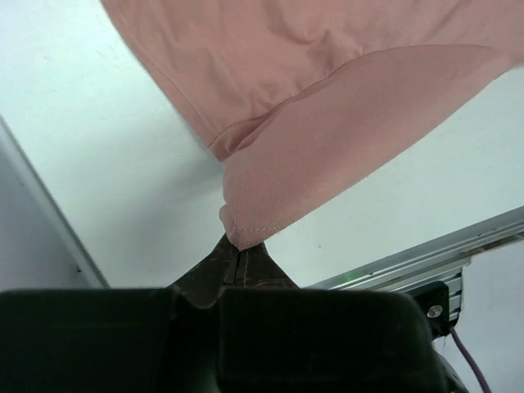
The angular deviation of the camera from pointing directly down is 25°.
